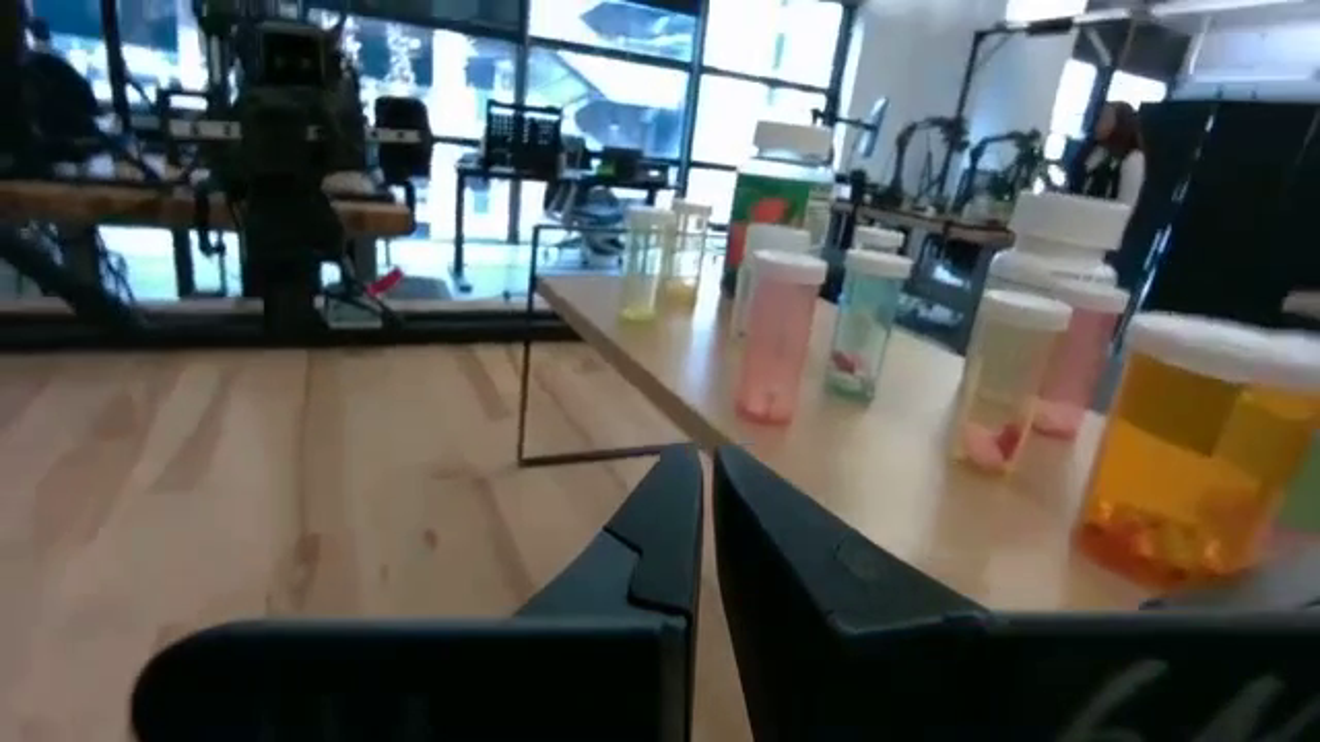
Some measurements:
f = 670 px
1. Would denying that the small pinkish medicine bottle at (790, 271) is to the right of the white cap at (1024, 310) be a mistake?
No
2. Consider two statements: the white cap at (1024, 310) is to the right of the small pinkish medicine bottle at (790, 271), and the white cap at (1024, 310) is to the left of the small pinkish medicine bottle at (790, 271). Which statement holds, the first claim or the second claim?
The first claim
